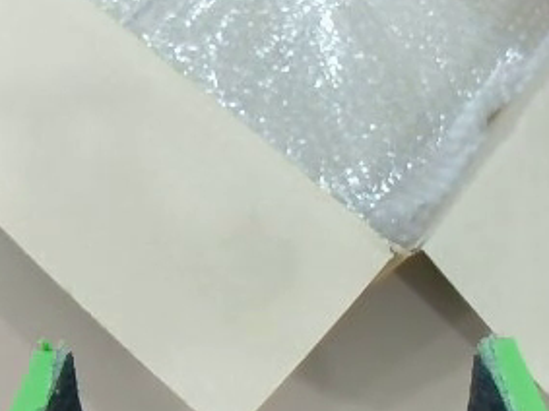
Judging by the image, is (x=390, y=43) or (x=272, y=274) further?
(x=390, y=43)

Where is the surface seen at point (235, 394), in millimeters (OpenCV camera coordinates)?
(-19, 93, 338)

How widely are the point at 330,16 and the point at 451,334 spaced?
0.216 meters

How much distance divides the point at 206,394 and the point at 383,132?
193mm

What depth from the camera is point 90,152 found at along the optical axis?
34.6 centimetres

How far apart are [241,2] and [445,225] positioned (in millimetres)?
218

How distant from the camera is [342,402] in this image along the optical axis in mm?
401

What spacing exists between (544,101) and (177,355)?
22.3 cm

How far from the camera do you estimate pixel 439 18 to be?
1.480 feet

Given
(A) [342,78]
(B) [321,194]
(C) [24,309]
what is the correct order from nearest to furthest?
(B) [321,194], (C) [24,309], (A) [342,78]

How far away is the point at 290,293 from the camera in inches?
12.94

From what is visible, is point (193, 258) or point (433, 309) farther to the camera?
point (433, 309)

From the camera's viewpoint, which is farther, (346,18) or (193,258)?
(346,18)

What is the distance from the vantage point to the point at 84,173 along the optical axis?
1.140ft

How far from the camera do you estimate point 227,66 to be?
435mm

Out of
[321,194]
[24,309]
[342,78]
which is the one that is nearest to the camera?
[321,194]

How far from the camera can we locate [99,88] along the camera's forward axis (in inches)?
13.49

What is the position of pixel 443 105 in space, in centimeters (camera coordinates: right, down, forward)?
(10.8, -6.3, 43.6)

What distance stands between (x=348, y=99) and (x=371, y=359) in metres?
0.159

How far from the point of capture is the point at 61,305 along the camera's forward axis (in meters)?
0.407

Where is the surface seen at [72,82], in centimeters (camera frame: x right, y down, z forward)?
(-10.3, -6.3, 34.6)

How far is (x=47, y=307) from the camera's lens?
0.406m

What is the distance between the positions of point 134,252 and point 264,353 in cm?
8.1
